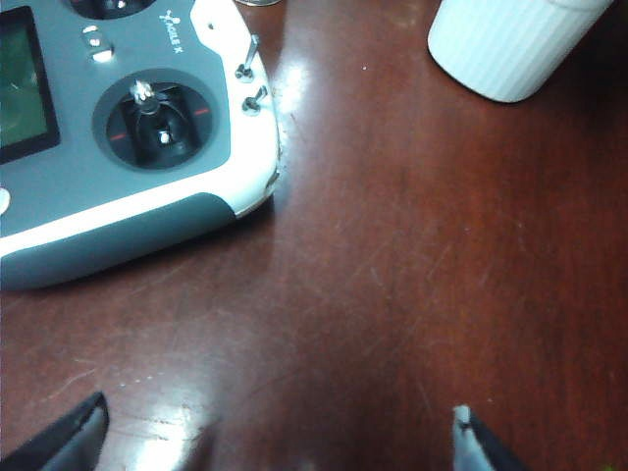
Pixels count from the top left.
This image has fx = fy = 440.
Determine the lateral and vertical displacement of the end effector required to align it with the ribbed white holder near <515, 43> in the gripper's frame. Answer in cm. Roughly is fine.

12 centimeters to the right / 5 centimeters up

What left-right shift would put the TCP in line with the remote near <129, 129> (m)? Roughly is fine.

0.08 meters to the left

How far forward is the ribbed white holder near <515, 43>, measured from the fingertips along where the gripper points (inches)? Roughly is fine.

9 inches

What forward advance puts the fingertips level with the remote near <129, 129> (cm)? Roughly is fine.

13 centimeters

